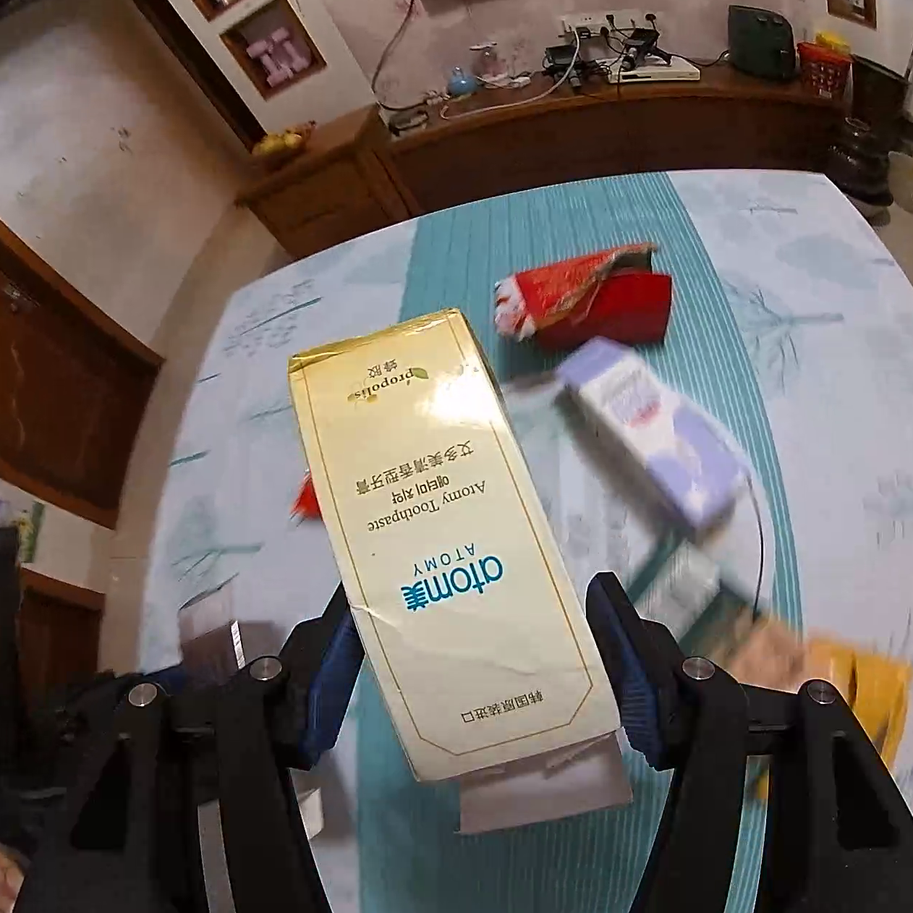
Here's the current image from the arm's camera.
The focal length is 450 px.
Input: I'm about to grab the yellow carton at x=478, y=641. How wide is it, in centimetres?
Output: approx. 4.2 cm
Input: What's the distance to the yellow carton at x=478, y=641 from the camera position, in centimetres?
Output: approx. 7.9 cm
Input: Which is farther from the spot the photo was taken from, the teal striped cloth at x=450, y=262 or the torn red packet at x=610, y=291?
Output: the teal striped cloth
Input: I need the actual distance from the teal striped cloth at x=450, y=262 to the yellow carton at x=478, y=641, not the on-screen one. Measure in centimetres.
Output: approx. 29.3 cm
